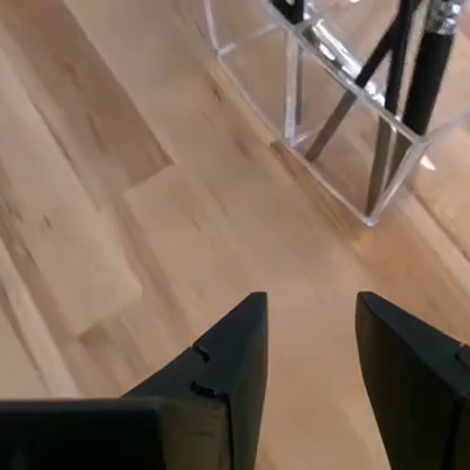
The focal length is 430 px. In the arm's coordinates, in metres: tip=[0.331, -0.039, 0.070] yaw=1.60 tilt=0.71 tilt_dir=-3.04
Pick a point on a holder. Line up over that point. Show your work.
Holder: pixel (291, 64)
Going straight down, the gripper lands at: (314, 343)
Offset right in the image ≈ -0.009 m
Offset up in the image ≈ 0.148 m
Image right, in the arm's axes = (cos(yaw), sin(yaw)) = (cos(1.60), sin(1.60)) = (-0.029, 1.000)
Image up, in the arm's axes = (-sin(yaw), cos(yaw)) = (-1.000, -0.029)
Move = offset right × image right + offset up × image up = -0.009 × (-0.029, 1.000) + 0.148 × (-1.000, -0.029) = (-0.148, -0.013) m
New position = tip + move = (0.331, -0.039) + (-0.148, -0.013) = (0.183, -0.052) m
Length of the move = √((-0.148)² + (-0.013)²) = 0.149 m
Lined up before moving (within 0.02 m)? 0.149 ≥ 0.02, so no
